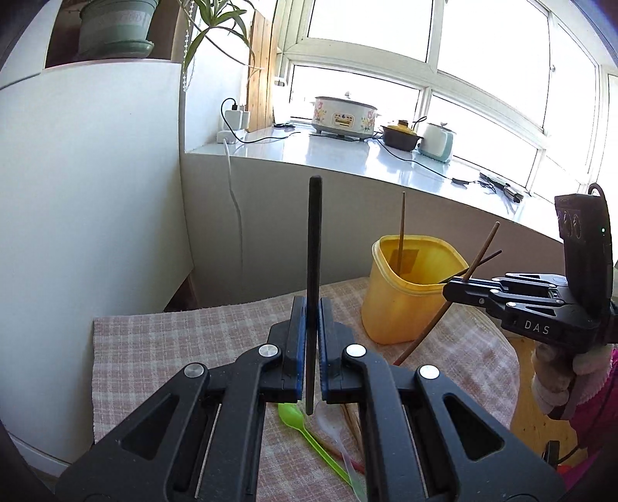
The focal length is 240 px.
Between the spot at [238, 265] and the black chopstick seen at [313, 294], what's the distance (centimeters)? 49.7
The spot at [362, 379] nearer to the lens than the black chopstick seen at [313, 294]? yes
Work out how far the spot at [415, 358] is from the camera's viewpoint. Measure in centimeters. 32.0
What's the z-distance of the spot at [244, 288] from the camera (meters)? 0.606
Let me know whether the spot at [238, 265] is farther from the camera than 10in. yes
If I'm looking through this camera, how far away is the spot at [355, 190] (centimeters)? 43.8
